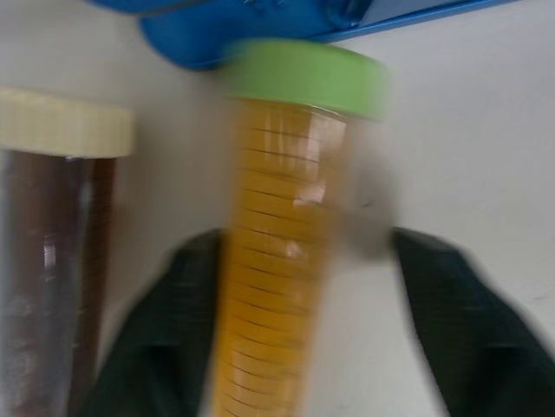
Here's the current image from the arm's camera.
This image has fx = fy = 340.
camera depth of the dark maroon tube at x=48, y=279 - 89 millimetres
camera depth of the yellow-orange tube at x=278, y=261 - 84 millimetres
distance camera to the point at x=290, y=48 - 72 millimetres
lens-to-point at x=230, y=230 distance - 90 millimetres
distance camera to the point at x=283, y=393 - 96 millimetres
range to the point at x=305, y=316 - 91 millimetres
